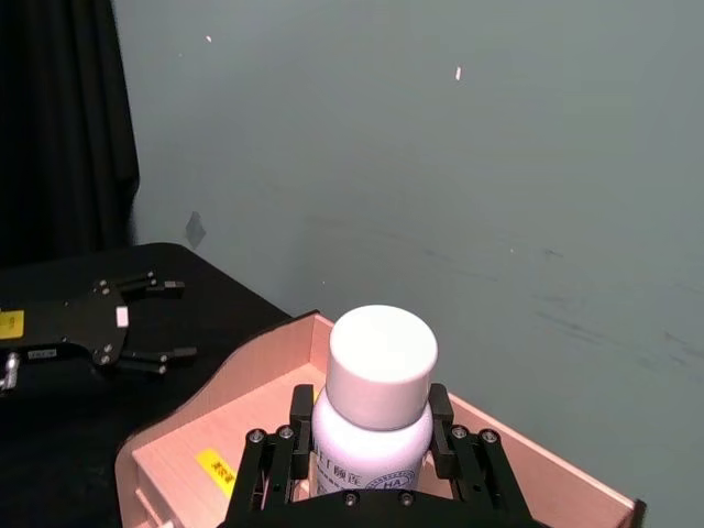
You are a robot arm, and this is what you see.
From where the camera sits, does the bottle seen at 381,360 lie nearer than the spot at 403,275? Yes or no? yes
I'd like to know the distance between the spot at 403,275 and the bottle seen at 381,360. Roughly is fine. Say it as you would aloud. thirty-nine centimetres
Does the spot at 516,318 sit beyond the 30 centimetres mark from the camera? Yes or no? yes
